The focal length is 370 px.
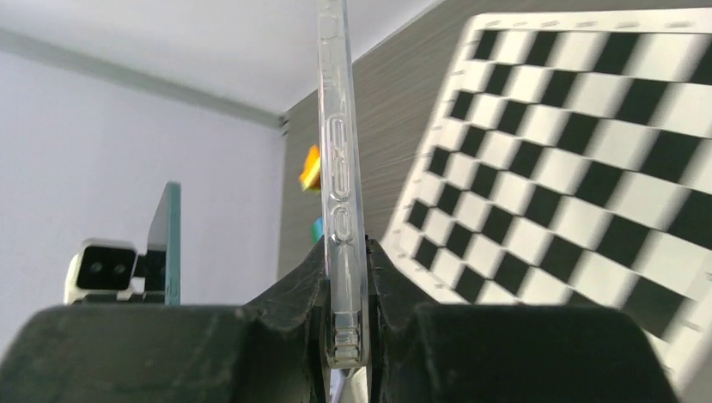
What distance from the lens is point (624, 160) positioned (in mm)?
309

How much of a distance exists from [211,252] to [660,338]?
2.456ft

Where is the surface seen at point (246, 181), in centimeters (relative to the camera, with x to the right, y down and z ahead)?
(-25.4, -4.6, 86.6)

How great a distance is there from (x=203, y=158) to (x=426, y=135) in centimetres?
53.0

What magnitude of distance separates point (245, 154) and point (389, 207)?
47.1 centimetres

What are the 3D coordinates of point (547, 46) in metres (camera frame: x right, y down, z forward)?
(0.197, -0.159, 0.380)

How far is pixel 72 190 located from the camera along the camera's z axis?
66.3cm

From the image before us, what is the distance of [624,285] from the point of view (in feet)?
0.972

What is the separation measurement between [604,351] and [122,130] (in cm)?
85.6

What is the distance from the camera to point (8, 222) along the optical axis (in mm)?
605

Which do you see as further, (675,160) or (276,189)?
(276,189)

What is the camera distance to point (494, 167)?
0.409 m

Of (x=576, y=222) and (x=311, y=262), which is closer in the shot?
(x=311, y=262)

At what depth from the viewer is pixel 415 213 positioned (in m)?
0.494

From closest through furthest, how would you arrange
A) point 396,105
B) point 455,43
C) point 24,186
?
1. point 455,43
2. point 396,105
3. point 24,186

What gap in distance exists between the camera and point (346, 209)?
104 millimetres

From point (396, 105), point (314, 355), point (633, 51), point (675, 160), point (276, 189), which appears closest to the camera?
point (314, 355)

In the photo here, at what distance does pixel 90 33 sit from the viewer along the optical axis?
0.646 m

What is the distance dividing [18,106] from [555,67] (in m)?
0.821

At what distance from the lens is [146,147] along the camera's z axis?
29.39 inches

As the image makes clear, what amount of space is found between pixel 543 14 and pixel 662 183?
21.4 centimetres

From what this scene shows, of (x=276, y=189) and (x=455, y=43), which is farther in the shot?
(x=276, y=189)

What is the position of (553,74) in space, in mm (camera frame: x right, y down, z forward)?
(198, -127, 370)
